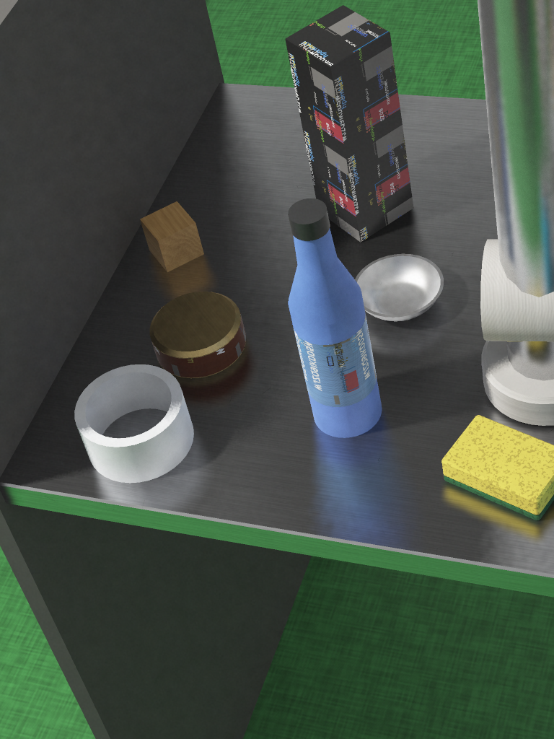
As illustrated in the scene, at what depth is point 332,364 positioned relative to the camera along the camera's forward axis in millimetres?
1236

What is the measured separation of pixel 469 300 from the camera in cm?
139.0

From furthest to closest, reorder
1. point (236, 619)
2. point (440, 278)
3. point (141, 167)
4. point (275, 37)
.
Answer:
point (275, 37)
point (236, 619)
point (141, 167)
point (440, 278)

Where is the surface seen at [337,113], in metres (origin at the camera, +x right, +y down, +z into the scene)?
(0.054, -0.229, 1.360)

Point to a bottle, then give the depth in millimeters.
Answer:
(331, 329), 1207 millimeters

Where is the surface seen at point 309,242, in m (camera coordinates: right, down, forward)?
(0.025, -0.097, 1.161)

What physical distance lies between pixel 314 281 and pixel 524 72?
0.246 metres

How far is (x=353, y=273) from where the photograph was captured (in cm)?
144.2

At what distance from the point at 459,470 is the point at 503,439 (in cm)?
4.5

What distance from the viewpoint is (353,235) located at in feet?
4.833

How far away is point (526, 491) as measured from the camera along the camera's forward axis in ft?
3.925

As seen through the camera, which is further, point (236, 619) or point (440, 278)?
point (236, 619)

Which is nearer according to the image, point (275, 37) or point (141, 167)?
point (141, 167)

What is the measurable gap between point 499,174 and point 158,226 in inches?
17.70

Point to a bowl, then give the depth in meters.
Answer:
[399, 286], 1.412 meters

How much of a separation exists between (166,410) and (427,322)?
0.249m

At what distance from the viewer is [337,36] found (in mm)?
1351

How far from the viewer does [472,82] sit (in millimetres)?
2945

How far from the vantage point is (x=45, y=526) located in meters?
1.430
